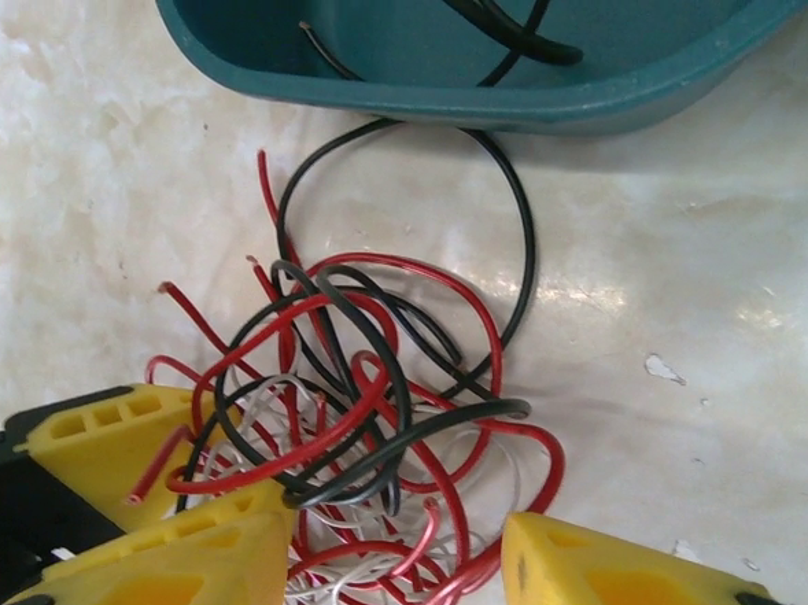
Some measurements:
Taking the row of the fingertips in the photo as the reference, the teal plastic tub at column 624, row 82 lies above it.
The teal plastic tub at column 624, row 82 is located 8.9 cm from the end effector's fingertips.
